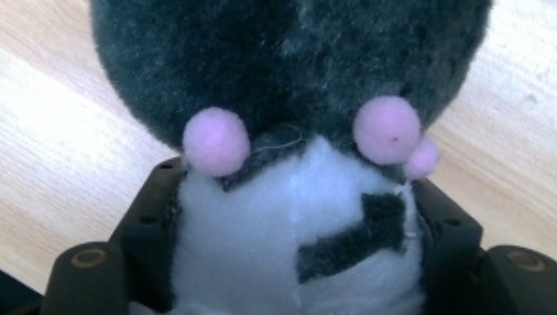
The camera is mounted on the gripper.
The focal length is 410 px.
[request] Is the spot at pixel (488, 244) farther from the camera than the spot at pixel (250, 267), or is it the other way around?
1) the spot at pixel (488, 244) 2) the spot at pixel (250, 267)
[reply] 1
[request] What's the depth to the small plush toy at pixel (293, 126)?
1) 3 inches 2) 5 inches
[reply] 1
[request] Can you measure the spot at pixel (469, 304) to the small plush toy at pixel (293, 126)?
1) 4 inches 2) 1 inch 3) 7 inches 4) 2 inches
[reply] 4
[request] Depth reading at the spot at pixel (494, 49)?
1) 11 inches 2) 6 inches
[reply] 2
